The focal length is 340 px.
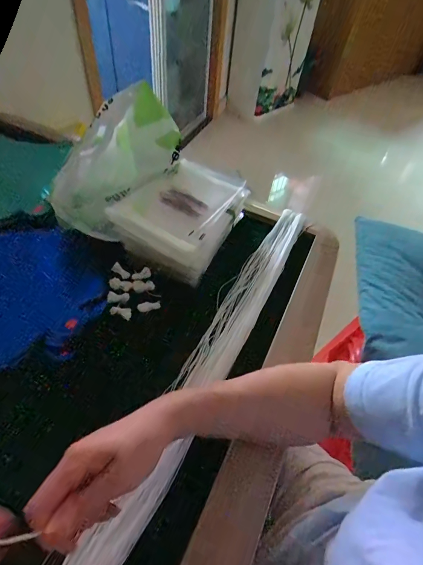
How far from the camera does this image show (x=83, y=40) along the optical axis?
48.45 inches

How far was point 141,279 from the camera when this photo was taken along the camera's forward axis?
521 millimetres

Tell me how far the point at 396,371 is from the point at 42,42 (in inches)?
61.13

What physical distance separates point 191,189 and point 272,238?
0.552ft

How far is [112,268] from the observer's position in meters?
0.520

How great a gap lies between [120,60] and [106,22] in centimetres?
23.6

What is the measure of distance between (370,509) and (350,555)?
0.116ft

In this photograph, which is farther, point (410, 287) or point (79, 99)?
point (79, 99)

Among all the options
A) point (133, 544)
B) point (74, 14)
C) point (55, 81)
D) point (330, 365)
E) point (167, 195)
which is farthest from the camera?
point (55, 81)

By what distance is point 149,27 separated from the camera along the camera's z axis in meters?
2.004

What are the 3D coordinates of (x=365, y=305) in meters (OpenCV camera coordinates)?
(0.327, 0.050, 0.717)

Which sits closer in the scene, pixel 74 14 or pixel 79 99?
pixel 74 14

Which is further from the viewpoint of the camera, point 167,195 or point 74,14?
point 74,14

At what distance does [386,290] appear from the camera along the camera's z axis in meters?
0.726

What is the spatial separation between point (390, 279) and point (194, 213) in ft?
1.579

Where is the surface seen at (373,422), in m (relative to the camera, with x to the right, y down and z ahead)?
(0.150, 0.129, 0.311)

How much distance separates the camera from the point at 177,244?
0.495 metres

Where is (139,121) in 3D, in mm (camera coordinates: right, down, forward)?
(-117, -263, 550)

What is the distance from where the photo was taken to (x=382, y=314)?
690 millimetres

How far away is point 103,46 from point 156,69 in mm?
391

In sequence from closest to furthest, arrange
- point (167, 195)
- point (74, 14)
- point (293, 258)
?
1. point (167, 195)
2. point (293, 258)
3. point (74, 14)

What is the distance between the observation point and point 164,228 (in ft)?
1.628

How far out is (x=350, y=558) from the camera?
0.811 feet
